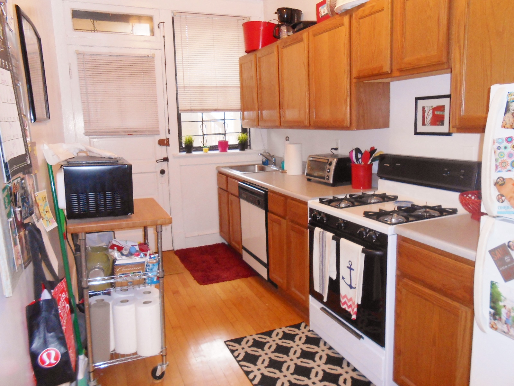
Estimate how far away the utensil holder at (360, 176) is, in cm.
286.9
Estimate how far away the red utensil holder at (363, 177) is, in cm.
286.9
